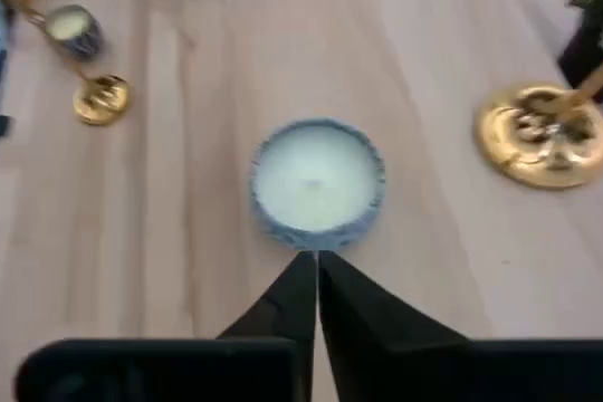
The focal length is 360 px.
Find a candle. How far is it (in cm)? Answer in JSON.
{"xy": [318, 169], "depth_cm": 16.5}
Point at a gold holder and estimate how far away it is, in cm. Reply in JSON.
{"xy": [544, 137], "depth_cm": 18.1}
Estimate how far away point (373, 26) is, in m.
0.24
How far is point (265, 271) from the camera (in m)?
0.33
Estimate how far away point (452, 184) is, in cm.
19.0
